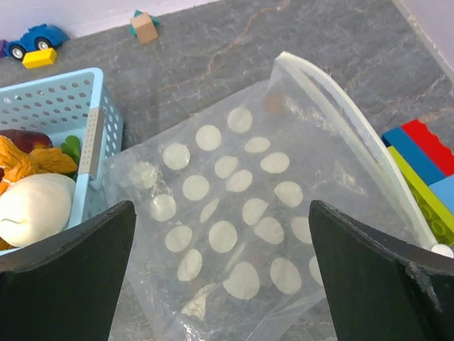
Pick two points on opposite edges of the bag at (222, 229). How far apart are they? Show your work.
Physical span ≈ 26.8 cm
Edges: (131, 284), (378, 137)
Span in the image = √((378 − 131)² + (284 − 137)²) = 287 px
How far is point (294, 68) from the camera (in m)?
0.334
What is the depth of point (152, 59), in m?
0.468
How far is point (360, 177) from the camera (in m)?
0.311
